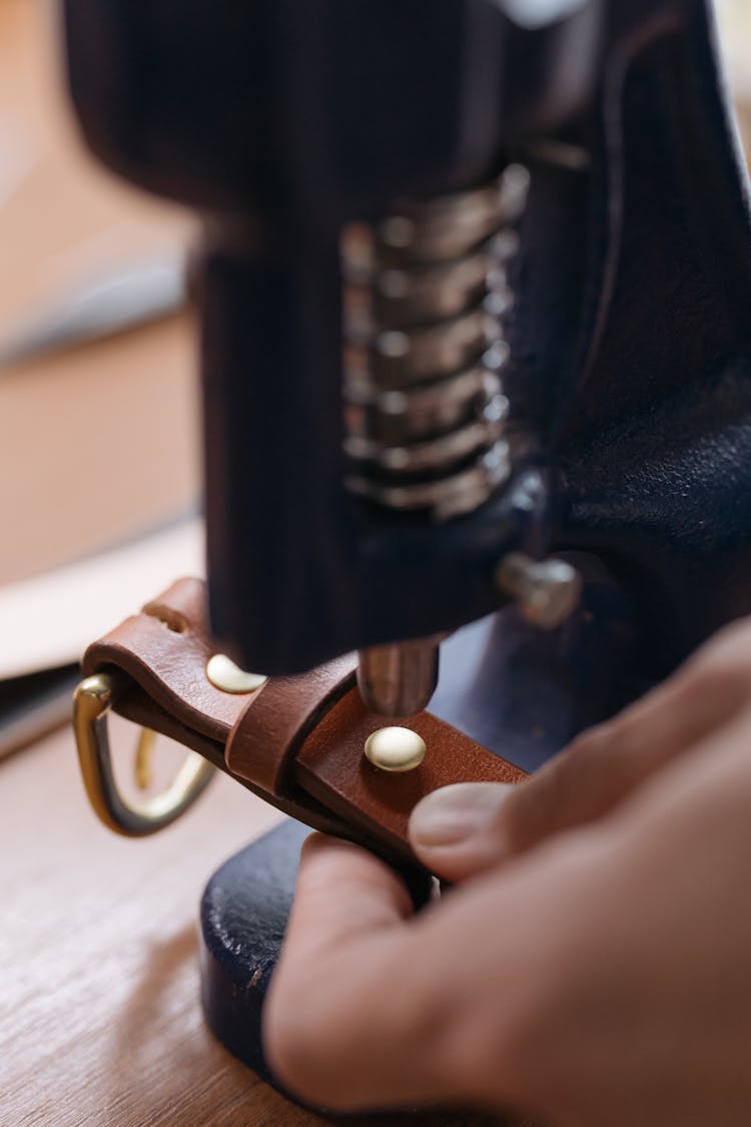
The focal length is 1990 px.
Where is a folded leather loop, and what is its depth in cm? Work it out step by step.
Pixel: (282, 728)
Edge pixels: (100, 640), (519, 778)
Size in pixels = sqrt((519 - 100)^2 + (778 - 640)^2) = 441 px
Real size: about 6.7 cm
Distance from the camera = focal length * real size / size in pixels = 1990 * 6.7 / 441 = 30.2 cm
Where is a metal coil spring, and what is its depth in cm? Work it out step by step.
Pixel: (429, 351)
Edge pixels: (413, 510), (446, 198)
Size in pixels = sqrt((446 - 413)^2 + (510 - 198)^2) = 314 px
Real size: about 3.9 cm
Distance from the camera = focal length * real size / size in pixels = 1990 * 3.9 / 314 = 24.7 cm
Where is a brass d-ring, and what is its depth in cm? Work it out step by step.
Pixel: (104, 774)
Edge pixels: (74, 693), (168, 825)
Size in pixels = sqrt((168 - 74)^2 + (825 - 693)^2) = 162 px
Real size: about 2.6 cm
Distance from the camera = focal length * real size / size in pixels = 1990 * 2.6 / 162 = 31.9 cm
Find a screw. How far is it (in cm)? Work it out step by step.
Pixel: (541, 588)
Edge pixels: (499, 564), (575, 607)
Size in pixels = sqrt((575 - 499)^2 + (607 - 564)^2) = 87 px
Real size: about 1.1 cm
Distance from the camera = focal length * real size / size in pixels = 1990 * 1.1 / 87 = 25.2 cm
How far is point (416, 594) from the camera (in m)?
0.257
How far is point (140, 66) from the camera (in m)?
0.220
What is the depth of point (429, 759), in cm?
30.5
